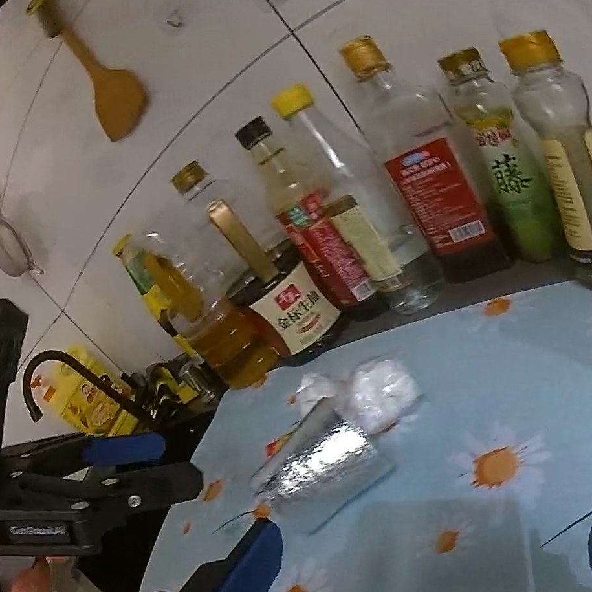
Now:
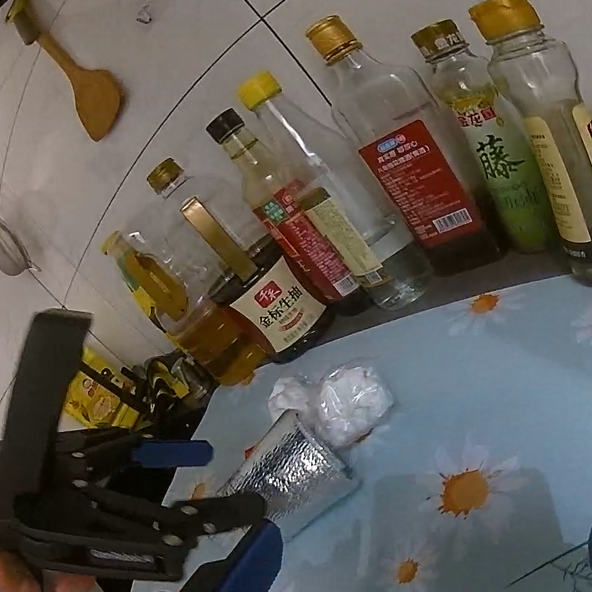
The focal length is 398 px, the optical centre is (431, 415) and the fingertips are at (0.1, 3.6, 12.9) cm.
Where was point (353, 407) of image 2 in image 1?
[385, 396]
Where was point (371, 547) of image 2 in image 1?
[409, 523]
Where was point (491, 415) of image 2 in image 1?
[513, 400]
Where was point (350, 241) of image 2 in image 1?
[373, 247]
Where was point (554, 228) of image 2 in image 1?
[562, 238]
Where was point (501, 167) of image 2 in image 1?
[514, 183]
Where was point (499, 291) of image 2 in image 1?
[510, 296]
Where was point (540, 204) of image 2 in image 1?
[548, 217]
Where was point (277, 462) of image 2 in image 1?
[316, 446]
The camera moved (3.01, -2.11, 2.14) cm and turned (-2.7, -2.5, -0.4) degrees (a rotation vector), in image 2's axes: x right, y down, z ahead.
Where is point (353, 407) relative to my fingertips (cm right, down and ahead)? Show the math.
Match in image 1: (385, 396)
Lens distortion: small
Without the rotation = (385, 396) rotated by (2.7, 2.5, 0.4) degrees = (403, 377)
Disparity in x = 403 - 353 = 50 px
Pixels from centre = 403 - 431 = -28 px
Depth = (focal length * move right - pixels from centre * move ahead) / disparity = (398 * 3.01 - (-28) * 2.14) / 50 = (1197.98 - (-59.92)) / 50 = 1257.9 / 50 = 25.2 cm
Right of the camera = (x - centre x) * depth / focal length = (353 - 431) * 25.2 / 398 = -4.9 cm
Down from the camera = (y - centre y) * depth / focal length = (407 - 415) * 25.2 / 398 = -0.5 cm
Offset = (right, down, depth) - fingertips = (-4.9, -0.5, 25.2) - (0.1, 3.6, 12.9) = (-5.0, -4.1, 12.3) cm
Between the fingers? no
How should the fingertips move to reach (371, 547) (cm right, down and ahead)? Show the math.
Match in image 1: (409, 523)
Lens distortion: small
Without the rotation = (409, 523) rotated by (2.7, 2.5, 0.4) degrees = (426, 503)
Disparity in x = 426 - 371 = 55 px
Pixels from centre = 426 - 431 = -5 px
Depth = (focal length * move right - pixels from centre * move ahead) / disparity = (398 * 3.01 - (-5) * 2.14) / 55 = (1197.98 - (-10.7)) / 55 = 1208.68 / 55 = 22.0 cm
Right of the camera ~ -3.5 cm
Down from the camera ~ 7.7 cm
Offset = (right, down, depth) - fingertips = (-3.5, 7.7, 22.0) - (0.1, 3.6, 12.9) = (-3.6, 4.1, 9.1) cm
Between the fingers? no
